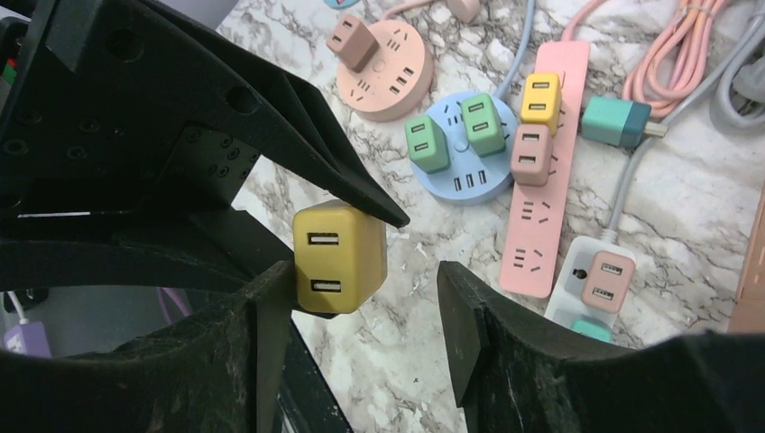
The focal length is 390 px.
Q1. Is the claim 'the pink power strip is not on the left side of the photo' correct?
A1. yes

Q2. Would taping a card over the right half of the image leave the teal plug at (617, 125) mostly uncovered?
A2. no

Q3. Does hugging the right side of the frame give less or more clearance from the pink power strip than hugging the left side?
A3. less

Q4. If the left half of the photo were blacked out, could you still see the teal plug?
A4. yes

